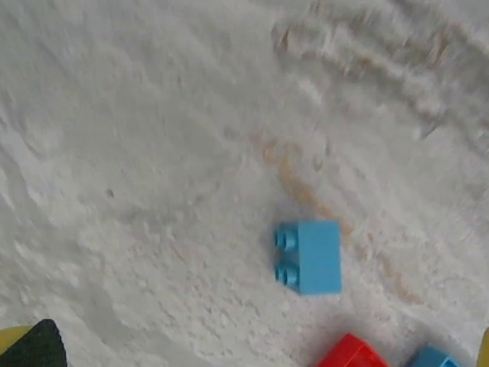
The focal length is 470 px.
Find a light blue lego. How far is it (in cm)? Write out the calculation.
Position in the image: (308, 267)
Edges: (306, 222), (308, 294)
Span in the image = √((308 − 306)² + (294 − 222)²) = 72 px
Real span ≈ 3.1 cm
Depth = focal length × real span / span in the image = 470 × 3.1 / 72 = 20.2 cm
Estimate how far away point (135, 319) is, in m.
0.219
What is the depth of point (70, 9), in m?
0.226
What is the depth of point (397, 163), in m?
0.253
